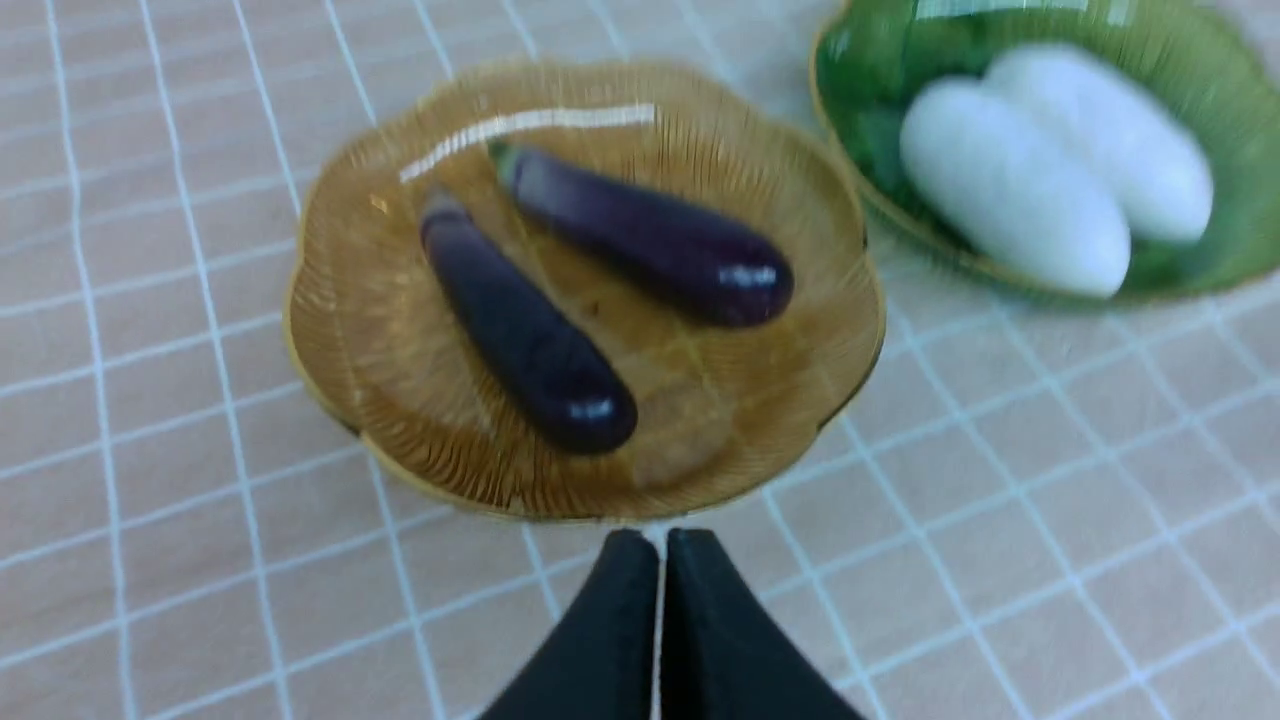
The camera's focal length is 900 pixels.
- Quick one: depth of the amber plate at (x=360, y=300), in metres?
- The amber plate at (x=360, y=300) is at a depth of 0.383 metres.
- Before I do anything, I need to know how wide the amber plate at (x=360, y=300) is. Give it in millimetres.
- The width across the amber plate at (x=360, y=300) works out to 244 millimetres.
